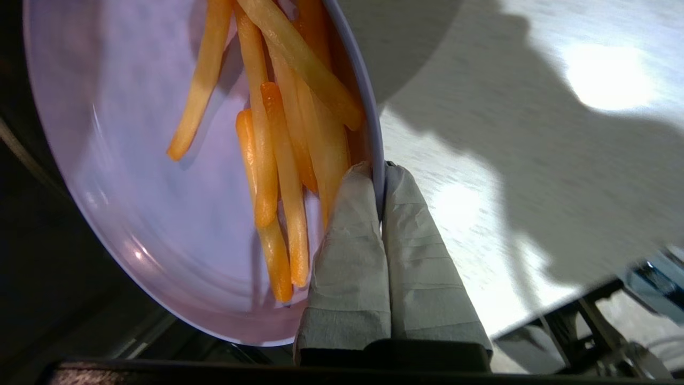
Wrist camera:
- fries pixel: x=283, y=161
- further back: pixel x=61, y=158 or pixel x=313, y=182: Pixel x=61, y=158
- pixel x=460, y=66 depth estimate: 0.197 metres
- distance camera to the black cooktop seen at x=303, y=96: Black cooktop not found
